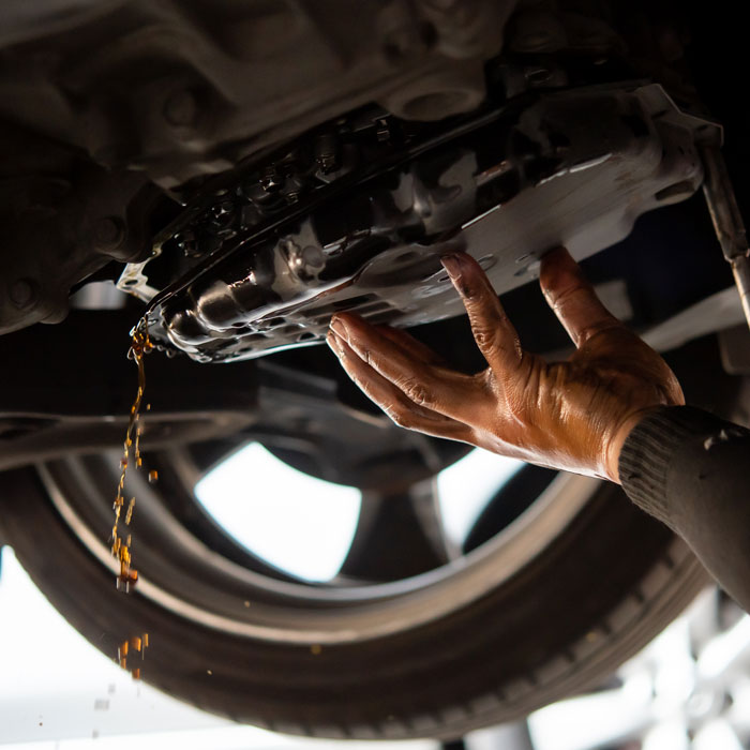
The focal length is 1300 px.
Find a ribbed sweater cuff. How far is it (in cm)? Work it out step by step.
Position in the image: (659, 454)
Edge pixels: (632, 500), (687, 406)
Apparent size = √((687 − 632)² + (500 − 406)²) = 109 px
Actual size ≈ 5.7 cm
Depth = focal length × actual size / apparent size = 1300 × 5.7 / 109 = 68.0 cm
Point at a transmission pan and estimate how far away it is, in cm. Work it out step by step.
Position in the image: (434, 218)
Edge pixels: (151, 329), (713, 123)
Apparent size = √((713 − 151)² + (329 − 123)²) = 599 px
Actual size ≈ 33.4 cm
Depth = focal length × actual size / apparent size = 1300 × 33.4 / 599 = 72.5 cm
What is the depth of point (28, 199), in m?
0.73
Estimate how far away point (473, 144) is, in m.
0.69
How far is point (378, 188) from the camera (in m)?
0.70
